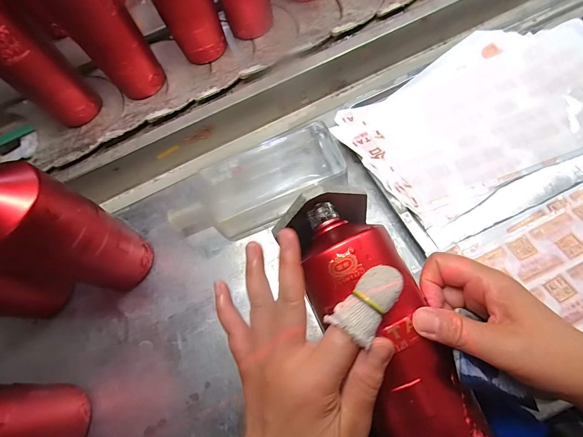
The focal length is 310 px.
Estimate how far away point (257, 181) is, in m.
0.36
